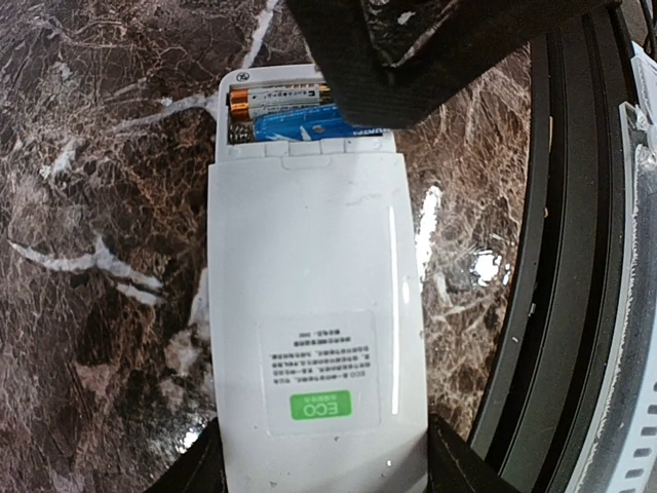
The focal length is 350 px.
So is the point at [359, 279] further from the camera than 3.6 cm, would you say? yes
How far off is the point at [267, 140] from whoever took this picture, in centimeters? 9.5
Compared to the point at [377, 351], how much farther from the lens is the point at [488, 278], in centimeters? 2.5
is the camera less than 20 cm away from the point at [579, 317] yes
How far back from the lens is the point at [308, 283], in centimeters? 8.6
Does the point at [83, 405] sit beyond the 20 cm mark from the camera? no
